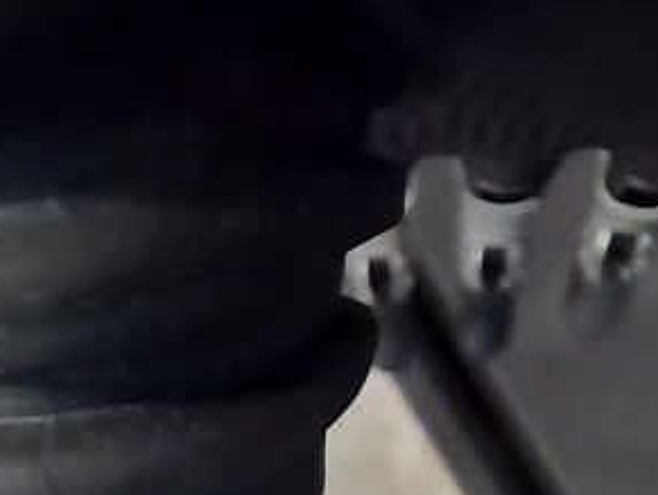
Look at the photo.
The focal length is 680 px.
* **point column 118, row 91 depth (from camera):** 5 centimetres.
* **range point column 512, row 439 to point column 82, row 362:** 24 centimetres.
* **point column 498, row 233 depth estimate:** 15 centimetres.
* **sensor-to-point column 512, row 439 distance:** 27 centimetres.
* **front-most of point column 414, row 139, point column 68, row 369:** Point column 68, row 369.
* **viewer distance to point column 636, row 374:** 30 centimetres.
